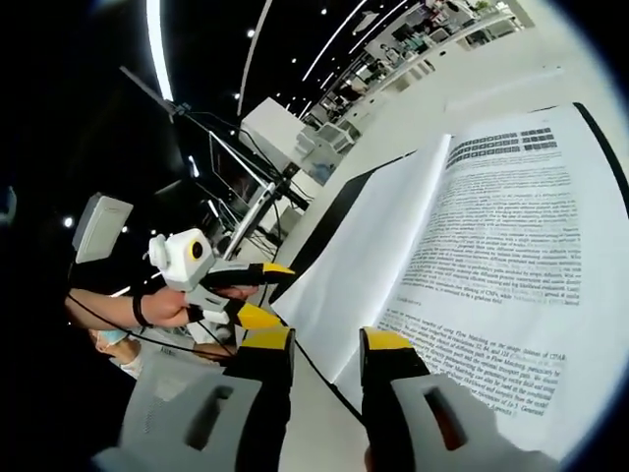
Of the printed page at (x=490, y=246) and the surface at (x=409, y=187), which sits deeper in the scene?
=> surface at (x=409, y=187)
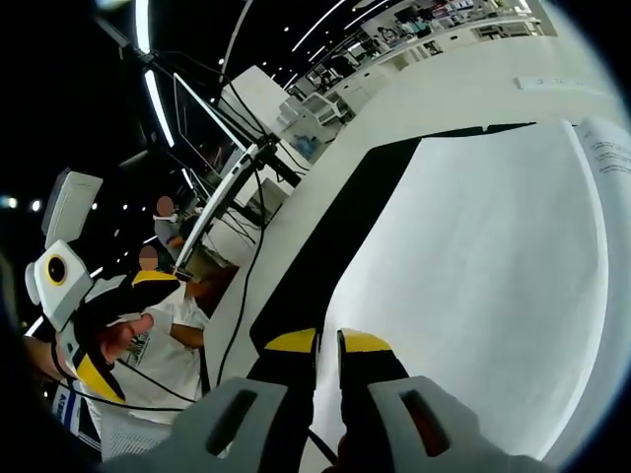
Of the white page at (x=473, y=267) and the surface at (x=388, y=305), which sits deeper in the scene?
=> surface at (x=388, y=305)
